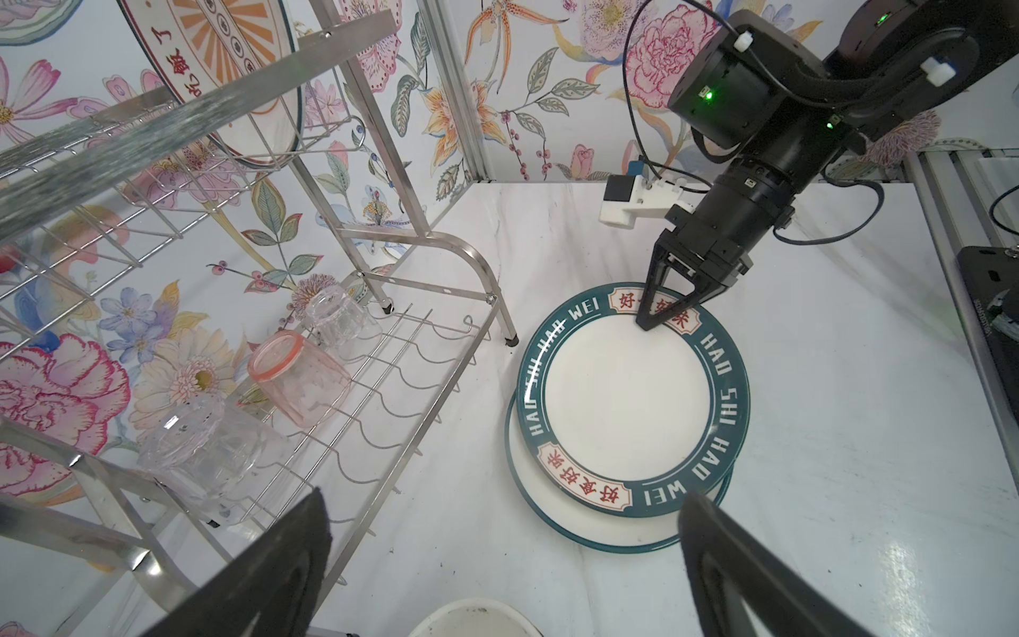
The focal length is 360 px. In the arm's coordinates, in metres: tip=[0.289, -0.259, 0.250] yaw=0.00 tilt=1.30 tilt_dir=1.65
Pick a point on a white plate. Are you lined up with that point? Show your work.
White plate: at (579, 523)
Spot straight below the gripper: below the picture
Offset right in the picture ≈ 0.006 m
Offset up in the picture ≈ 0.067 m
Picture right, in the arm's axes = (cos(yaw), sin(yaw)) = (cos(0.00), sin(0.00)) = (1.000, 0.000)
Picture up, in the arm's axes = (-sin(yaw), cos(yaw)) = (0.000, 1.000)
Move = offset right * picture right + offset up * picture up = 0.006 * (1.000, 0.000) + 0.067 * (0.000, 1.000) = (0.006, 0.067) m
Goal = tip + move = (0.289, -0.259) + (0.006, 0.067) = (0.295, -0.192) m
Distance to move = sqrt(0.006^2 + 0.067^2) = 0.067 m
Lined up (within 0.02 m)? 0.067 >= 0.02, so no
